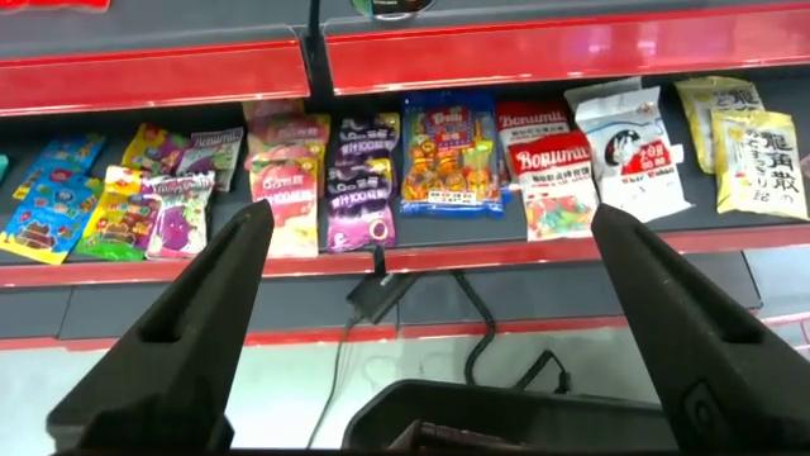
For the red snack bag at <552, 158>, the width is 4.2 inches.
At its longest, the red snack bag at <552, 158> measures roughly 6.5 inches.
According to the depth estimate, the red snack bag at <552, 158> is 25.7 inches from the camera.
